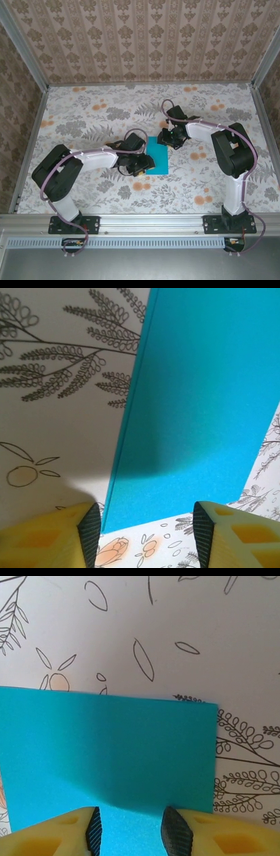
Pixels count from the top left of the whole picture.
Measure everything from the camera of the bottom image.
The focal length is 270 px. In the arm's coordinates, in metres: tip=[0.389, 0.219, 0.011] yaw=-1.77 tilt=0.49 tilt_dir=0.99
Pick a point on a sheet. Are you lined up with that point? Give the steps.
Sheet: at (99, 743)
Going straight down, the gripper lands at: (141, 814)
Gap right in the picture: about -0.016 m
Gap up in the picture: about 0.024 m
Picture right, in the arm's axes = (cos(yaw), sin(yaw)) = (cos(-1.77), sin(-1.77)) = (-0.198, -0.980)
Picture up, in the arm's axes = (-sin(yaw), cos(yaw)) = (0.980, -0.198)
Move = gap right * picture right + gap up * picture up = -0.016 * (-0.198, -0.980) + 0.024 * (0.980, -0.198) = (0.027, 0.011) m
Target = tip + move = (0.389, 0.219) + (0.027, 0.011) = (0.416, 0.230) m
Length of the move = sqrt(0.027^2 + 0.011^2) = 0.029 m
Lined up (within 0.02 m)? 0.029 >= 0.02, so no
